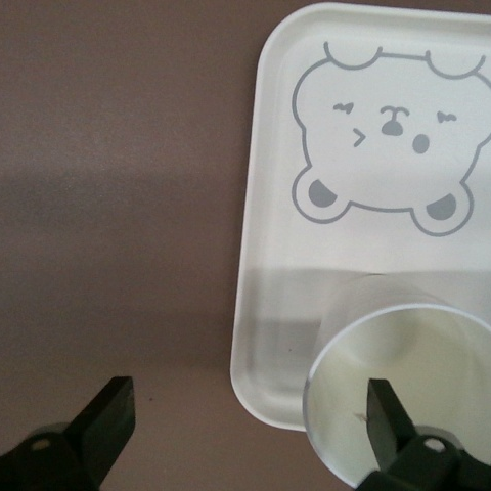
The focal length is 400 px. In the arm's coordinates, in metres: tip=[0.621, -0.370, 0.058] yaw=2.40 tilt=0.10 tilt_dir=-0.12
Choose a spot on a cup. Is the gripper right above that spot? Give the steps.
Cup: at (454, 373)
Where the gripper would land: (266, 342)
Error right in the image ~ 0.093 m
Error up in the image ~ -0.001 m
Image right, in the arm's axes = (cos(yaw), sin(yaw)) = (cos(2.40), sin(2.40)) = (-0.737, 0.675)
Image up, in the arm's axes = (-sin(yaw), cos(yaw)) = (-0.675, -0.737)
Move = error right * image right + error up * image up = 0.093 * (-0.737, 0.675) + (-0.001) * (-0.675, -0.737) = (-0.068, 0.064) m
New position = tip + move = (0.621, -0.370) + (-0.068, 0.064) = (0.553, -0.306) m
Distance to move = sqrt((-0.068)**2 + 0.064**2) = 0.093 m
Lined up (within 0.02 m)? 0.093 >= 0.02, so no
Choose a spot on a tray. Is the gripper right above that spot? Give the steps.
Tray: at (426, 142)
Where the gripper would land: (266, 342)
Error right in the image ~ 0.083 m
Error up in the image ~ 0.109 m
Image right, in the arm's axes = (cos(yaw), sin(yaw)) = (cos(2.40), sin(2.40)) = (-0.737, 0.675)
Image up, in the arm's axes = (-sin(yaw), cos(yaw)) = (-0.675, -0.737)
Move = error right * image right + error up * image up = 0.083 * (-0.737, 0.675) + 0.109 * (-0.675, -0.737) = (-0.135, -0.024) m
New position = tip + move = (0.621, -0.370) + (-0.135, -0.024) = (0.486, -0.394) m
Distance to move = sqrt((-0.135)**2 + (-0.024)**2) = 0.137 m
Lined up (within 0.02 m)? 0.137 >= 0.02, so no
